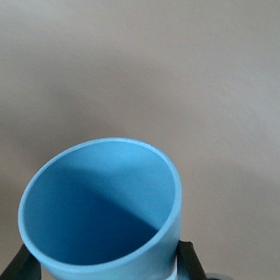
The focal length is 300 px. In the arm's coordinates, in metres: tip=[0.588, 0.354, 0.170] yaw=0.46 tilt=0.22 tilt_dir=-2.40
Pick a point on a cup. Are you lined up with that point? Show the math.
Cup: at (103, 222)
Where the gripper would land: (108, 252)
Gap right in the image ≈ -0.009 m
Gap up in the image ≈ 0.005 m
Image right, in the arm's axes = (cos(yaw), sin(yaw)) = (cos(0.46), sin(0.46)) = (0.896, 0.444)
Image up, in the arm's axes = (-sin(yaw), cos(yaw)) = (-0.444, 0.896)
Move = gap right * image right + gap up * image up = -0.009 * (0.896, 0.444) + 0.005 * (-0.444, 0.896) = (-0.010, 0.000) m
New position = tip + move = (0.588, 0.354) + (-0.010, 0.000) = (0.578, 0.354) m
Length of the move = sqrt((-0.010)^2 + 0.000^2) = 0.010 m
Lined up (within 0.02 m)? 0.010 < 0.02, so yes
